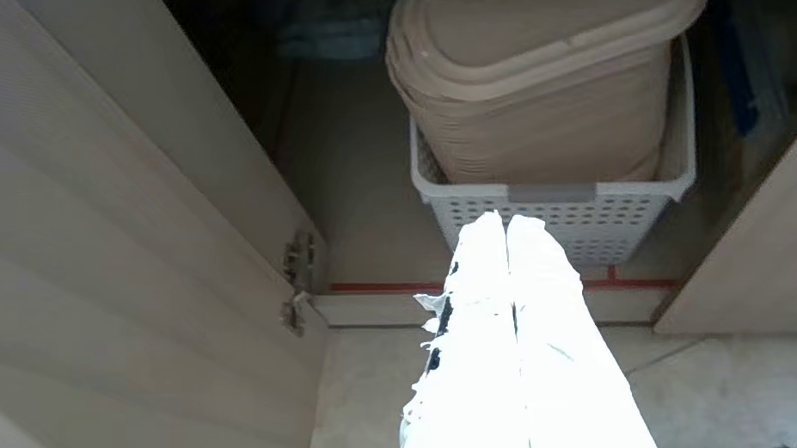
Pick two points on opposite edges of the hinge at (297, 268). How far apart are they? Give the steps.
True size ≈ 11.1 cm
Endpoints: (293, 332), (300, 230)
Size in pixels = √((300 − 293)² + (332 − 230)²) = 102 px
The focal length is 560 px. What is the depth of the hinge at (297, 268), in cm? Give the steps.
Depth = focal length × true size ÷ size in pixels = 560 × 11.1 ÷ 102 = 60.9 cm
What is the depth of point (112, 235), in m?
0.339
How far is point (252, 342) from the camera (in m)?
0.516
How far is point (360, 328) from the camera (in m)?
0.761
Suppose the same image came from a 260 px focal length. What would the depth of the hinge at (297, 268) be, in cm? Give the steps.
Depth = focal length × true size ÷ size in pixels = 260 × 11.1 ÷ 102 = 28.3 cm
